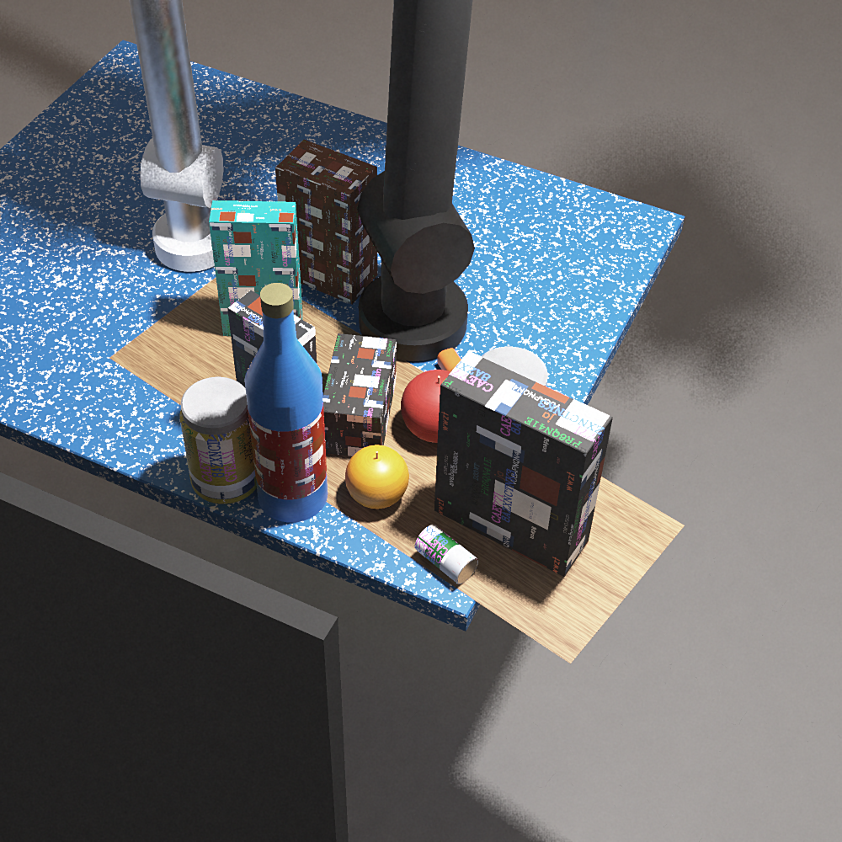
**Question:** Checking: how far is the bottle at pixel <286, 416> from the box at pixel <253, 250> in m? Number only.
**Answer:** 0.28

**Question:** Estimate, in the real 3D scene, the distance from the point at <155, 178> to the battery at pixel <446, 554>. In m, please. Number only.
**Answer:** 0.59

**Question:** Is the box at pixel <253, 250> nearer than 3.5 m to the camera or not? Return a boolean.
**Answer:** true

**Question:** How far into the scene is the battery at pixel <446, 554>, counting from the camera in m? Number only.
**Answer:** 1.38

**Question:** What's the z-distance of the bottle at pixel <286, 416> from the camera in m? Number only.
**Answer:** 1.31

